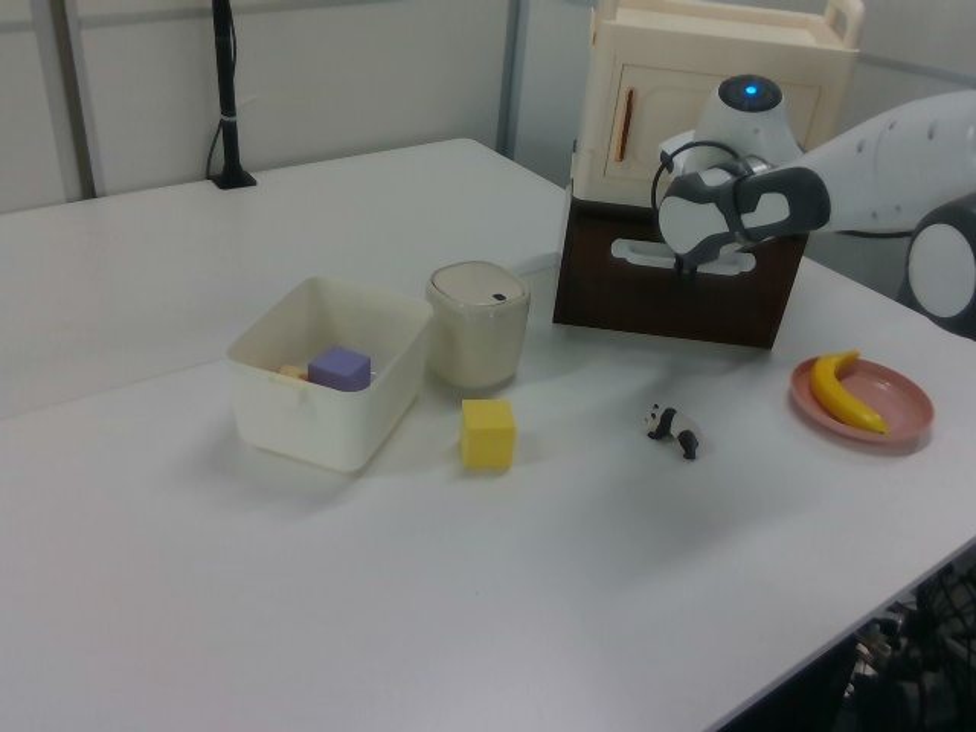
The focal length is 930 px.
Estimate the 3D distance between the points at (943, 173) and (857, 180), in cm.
9.2
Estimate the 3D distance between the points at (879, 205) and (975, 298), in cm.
18.5
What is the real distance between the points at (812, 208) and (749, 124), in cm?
20.7
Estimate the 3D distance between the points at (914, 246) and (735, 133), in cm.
37.6
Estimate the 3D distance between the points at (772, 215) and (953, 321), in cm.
25.4
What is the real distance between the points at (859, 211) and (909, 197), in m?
0.06
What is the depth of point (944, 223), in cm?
65.5
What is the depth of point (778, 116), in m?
1.01
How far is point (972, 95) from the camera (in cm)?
72.0
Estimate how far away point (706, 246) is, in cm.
99.0
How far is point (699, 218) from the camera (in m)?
0.98
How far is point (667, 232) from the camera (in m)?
1.03
